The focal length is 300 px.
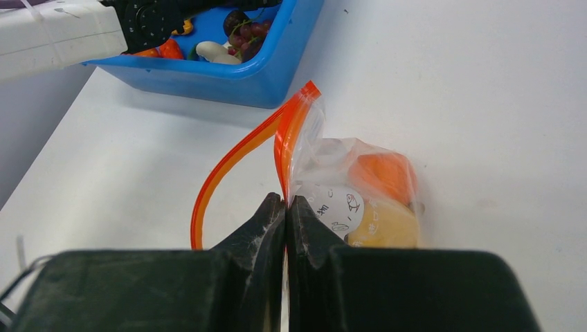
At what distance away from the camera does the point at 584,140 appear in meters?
0.32

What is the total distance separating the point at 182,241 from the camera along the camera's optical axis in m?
0.41

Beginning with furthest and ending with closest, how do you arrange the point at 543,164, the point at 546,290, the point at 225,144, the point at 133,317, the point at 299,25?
the point at 225,144 → the point at 299,25 → the point at 543,164 → the point at 546,290 → the point at 133,317

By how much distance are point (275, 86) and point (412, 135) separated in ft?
0.63

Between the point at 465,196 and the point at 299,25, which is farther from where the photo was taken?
the point at 299,25

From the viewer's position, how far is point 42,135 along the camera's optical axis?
0.63 metres

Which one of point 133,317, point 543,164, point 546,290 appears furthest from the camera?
point 543,164

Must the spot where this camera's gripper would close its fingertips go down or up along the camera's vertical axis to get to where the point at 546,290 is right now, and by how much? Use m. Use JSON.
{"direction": "down", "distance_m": 0.100}

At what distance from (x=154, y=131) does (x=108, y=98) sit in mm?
169

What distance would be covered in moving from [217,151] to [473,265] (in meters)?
0.45

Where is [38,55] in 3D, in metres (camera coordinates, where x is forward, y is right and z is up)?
(0.274, -0.235, 0.101)

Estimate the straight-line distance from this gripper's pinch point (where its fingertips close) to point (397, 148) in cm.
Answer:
26.7

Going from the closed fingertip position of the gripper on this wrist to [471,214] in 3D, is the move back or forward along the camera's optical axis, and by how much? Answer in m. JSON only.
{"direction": "forward", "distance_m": 0.171}

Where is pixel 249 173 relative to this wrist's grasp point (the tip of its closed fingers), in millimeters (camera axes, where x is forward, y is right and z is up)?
(276, -57, 5)

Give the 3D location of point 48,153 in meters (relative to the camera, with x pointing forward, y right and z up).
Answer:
(0.586, -0.483, 0.022)

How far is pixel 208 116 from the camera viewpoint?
0.49 metres

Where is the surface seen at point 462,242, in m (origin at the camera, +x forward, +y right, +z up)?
(0.313, 0.181, -0.082)

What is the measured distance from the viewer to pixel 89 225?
0.48 m

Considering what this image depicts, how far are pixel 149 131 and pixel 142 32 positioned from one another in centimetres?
22.8

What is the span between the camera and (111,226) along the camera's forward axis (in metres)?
0.46

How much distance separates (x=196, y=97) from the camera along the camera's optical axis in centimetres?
50.4

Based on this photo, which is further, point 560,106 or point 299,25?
point 299,25

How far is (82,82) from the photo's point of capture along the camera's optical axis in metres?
0.68

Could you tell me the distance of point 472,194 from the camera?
32.8cm

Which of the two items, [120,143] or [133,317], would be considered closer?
[133,317]

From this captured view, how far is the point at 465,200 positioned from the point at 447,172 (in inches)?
1.46

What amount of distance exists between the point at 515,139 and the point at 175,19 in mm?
419
